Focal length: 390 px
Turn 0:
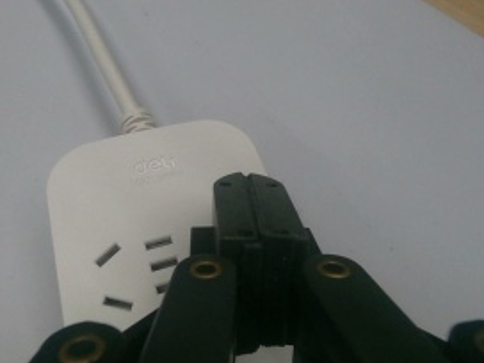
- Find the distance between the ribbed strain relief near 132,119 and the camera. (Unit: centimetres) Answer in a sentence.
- In this image, the depth of the ribbed strain relief near 132,119 is roughly 13.5 cm.
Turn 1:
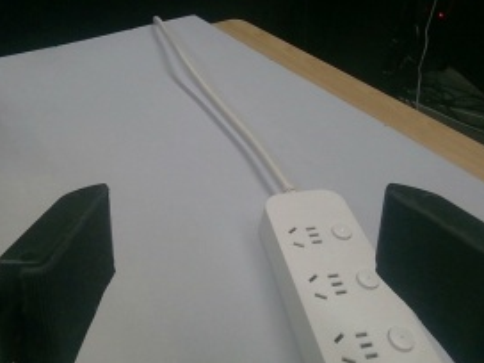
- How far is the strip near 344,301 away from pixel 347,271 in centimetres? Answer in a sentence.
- In the real scene, the strip near 344,301 and pixel 347,271 are separated by 2.4 cm, point to point.
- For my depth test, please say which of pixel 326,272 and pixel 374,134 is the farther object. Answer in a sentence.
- Given pixel 326,272 and pixel 374,134, the farther one from the lens is pixel 374,134.
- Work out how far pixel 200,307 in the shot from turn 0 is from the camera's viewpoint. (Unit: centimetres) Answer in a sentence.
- The z-distance from the camera to pixel 200,307 in the shot from turn 0 is 6.2 cm.
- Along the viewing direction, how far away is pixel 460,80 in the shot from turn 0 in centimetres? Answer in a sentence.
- The distance between the lens and pixel 460,80 in the shot from turn 0 is 20.6 cm.
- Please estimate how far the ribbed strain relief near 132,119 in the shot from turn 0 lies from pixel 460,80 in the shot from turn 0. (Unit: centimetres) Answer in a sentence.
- Between the ribbed strain relief near 132,119 in the shot from turn 0 and pixel 460,80 in the shot from turn 0, the distance is 16.7 cm.
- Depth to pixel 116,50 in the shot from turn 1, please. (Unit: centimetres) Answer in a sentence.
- Pixel 116,50 in the shot from turn 1 has a depth from the camera of 54.6 cm.
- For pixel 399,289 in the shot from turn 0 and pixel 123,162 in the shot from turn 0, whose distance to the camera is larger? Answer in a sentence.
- Looking at pixel 399,289 in the shot from turn 0 and pixel 123,162 in the shot from turn 0, the one further back is pixel 399,289 in the shot from turn 0.
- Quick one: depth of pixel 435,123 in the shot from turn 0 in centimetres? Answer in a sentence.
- In camera coordinates, pixel 435,123 in the shot from turn 0 has a depth of 18.9 cm.
